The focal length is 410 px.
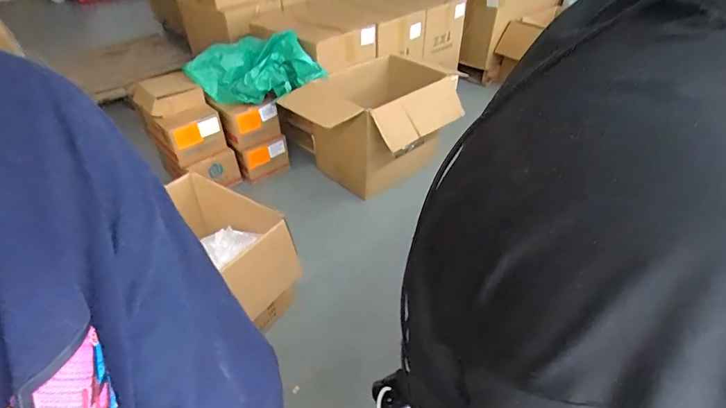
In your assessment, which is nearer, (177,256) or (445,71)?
(177,256)

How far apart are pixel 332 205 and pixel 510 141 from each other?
4.922 feet

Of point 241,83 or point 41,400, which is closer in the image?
point 41,400

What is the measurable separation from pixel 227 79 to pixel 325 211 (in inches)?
26.12

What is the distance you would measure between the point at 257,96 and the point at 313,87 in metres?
0.22

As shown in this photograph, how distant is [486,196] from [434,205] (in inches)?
2.01

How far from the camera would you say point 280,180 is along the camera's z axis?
179.0 centimetres

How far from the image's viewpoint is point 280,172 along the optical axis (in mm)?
1787

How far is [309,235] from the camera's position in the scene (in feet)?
5.88

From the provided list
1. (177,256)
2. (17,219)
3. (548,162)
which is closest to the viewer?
(17,219)

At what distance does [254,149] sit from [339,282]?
2.101ft

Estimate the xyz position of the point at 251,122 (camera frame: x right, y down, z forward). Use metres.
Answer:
(-0.423, -0.310, 1.543)

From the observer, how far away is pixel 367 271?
1712 millimetres

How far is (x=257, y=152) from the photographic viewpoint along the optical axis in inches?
62.30

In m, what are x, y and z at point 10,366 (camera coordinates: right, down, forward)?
(-0.143, 0.066, 0.164)

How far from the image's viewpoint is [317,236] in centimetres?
178.3

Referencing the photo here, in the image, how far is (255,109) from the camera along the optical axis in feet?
4.99

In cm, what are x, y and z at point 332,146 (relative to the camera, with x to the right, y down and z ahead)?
(-12.3, -22.8, 161.4)

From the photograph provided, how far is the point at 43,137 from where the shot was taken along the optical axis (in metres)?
0.18

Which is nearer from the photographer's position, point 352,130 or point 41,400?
point 41,400

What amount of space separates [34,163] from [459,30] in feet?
5.65

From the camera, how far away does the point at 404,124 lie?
1375mm

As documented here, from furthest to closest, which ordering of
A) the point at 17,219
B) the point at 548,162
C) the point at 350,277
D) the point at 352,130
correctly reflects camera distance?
1. the point at 350,277
2. the point at 352,130
3. the point at 548,162
4. the point at 17,219
